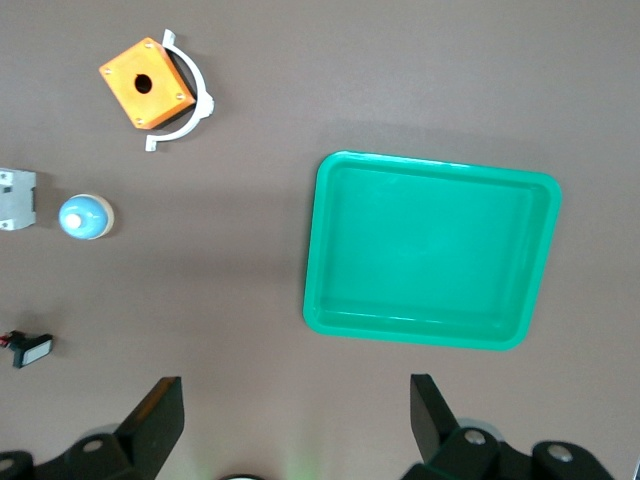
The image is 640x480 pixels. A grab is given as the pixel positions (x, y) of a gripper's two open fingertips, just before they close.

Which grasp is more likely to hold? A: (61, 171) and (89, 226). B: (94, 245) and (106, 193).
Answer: B

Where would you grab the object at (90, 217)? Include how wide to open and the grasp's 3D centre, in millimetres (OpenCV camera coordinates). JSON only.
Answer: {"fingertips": [[77, 187], [102, 243]], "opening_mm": 81, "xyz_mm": [-322, -36, 534]}

